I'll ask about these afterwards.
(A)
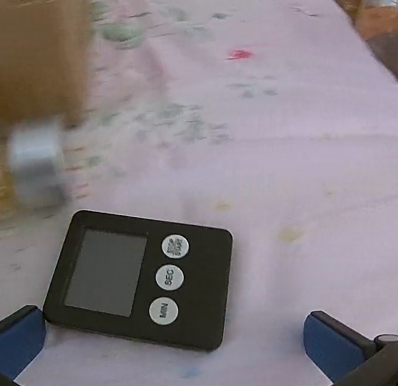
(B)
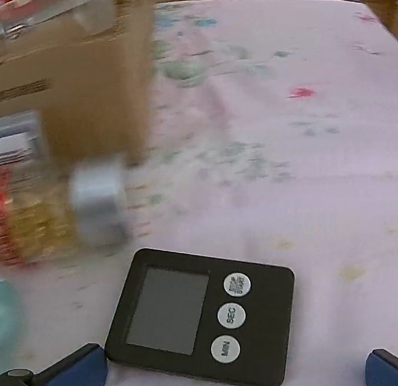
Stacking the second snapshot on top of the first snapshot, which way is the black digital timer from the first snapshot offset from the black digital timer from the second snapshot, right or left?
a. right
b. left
b
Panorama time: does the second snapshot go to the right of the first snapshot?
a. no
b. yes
a
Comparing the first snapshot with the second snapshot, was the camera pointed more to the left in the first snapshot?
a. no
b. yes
a
